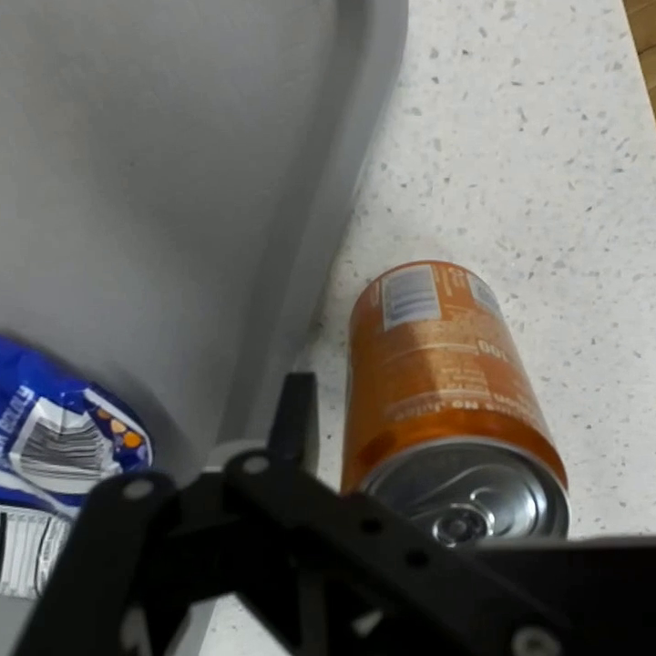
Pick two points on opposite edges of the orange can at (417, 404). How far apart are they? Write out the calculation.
Real size ≈ 4.9 cm
Edges: (346, 410), (536, 396)
Size in the image = √((536 − 346)² + (410 − 396)²) = 191 px
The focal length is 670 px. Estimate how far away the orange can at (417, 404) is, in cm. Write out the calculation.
Distance from the camera = focal length × real size ÷ size in the image = 670 × 4.9 ÷ 191 = 17.2 cm
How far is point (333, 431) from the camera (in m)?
0.266
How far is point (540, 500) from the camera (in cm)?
15.4
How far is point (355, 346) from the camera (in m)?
0.206
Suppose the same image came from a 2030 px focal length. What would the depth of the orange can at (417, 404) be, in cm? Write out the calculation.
Distance from the camera = focal length × real size ÷ size in the image = 2030 × 4.9 ÷ 191 = 52.1 cm
